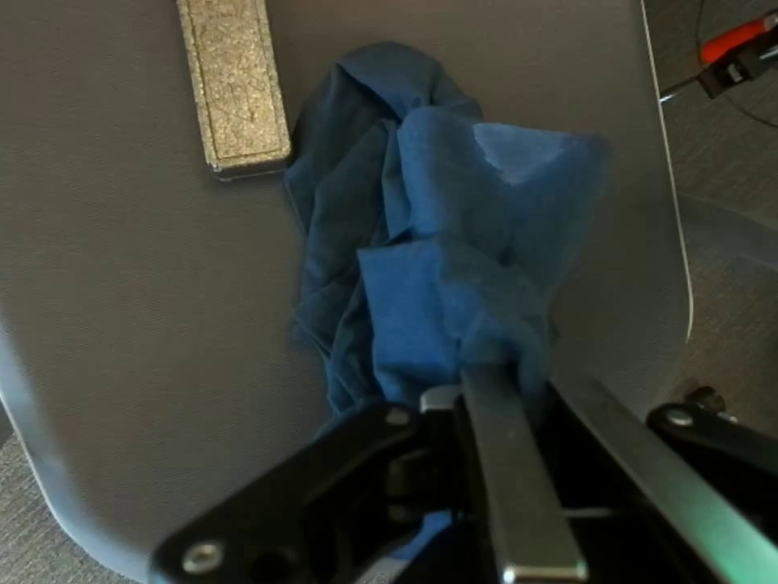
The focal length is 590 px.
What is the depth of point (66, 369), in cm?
35.8
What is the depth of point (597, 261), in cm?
41.9
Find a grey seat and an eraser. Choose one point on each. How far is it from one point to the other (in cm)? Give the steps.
Grey seat: pixel (135, 283), depth ≈ 36.2 cm
Eraser: pixel (237, 81), depth ≈ 34.8 cm
Gap across the image ≈ 13.5 cm
Depth gap = 36.2 - 34.8 = 1.4 cm
Total distance = sqrt(gap across the image^2 + depth gap^2) = sqrt(13.5^2 + 1.4^2) = 13.6 cm
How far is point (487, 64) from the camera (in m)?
0.396
